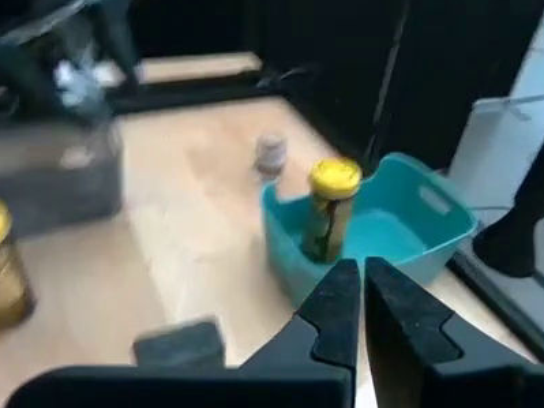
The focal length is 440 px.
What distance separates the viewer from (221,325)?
0.41 metres

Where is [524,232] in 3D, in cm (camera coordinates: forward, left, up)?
(157.3, -95.3, -10.8)

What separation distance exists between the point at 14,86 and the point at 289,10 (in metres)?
1.18

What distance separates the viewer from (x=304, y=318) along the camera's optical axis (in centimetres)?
7.2

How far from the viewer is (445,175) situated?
214.5 centimetres

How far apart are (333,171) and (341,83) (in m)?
1.23

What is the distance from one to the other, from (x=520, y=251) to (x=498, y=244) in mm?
82

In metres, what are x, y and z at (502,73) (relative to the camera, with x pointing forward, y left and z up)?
(2.677, -1.484, 0.844)

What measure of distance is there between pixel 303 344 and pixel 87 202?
46.4 centimetres

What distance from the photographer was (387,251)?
0.50 metres

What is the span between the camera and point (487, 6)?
1568 millimetres

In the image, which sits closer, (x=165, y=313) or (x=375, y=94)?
(x=165, y=313)

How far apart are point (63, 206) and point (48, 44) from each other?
18.8cm

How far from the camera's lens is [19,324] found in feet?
1.30

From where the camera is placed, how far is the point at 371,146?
179.0 cm

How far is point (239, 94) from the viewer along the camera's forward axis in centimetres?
74.6

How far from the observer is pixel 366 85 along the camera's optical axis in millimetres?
1605

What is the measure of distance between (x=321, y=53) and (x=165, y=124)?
946 millimetres

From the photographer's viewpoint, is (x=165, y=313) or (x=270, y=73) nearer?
(x=165, y=313)

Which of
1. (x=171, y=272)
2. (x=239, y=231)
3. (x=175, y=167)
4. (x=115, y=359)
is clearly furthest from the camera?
(x=175, y=167)

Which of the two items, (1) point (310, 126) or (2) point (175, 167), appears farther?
(1) point (310, 126)

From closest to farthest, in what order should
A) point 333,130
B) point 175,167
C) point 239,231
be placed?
point 239,231 → point 175,167 → point 333,130

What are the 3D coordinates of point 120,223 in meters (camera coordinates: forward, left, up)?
(0.504, 0.165, -0.021)
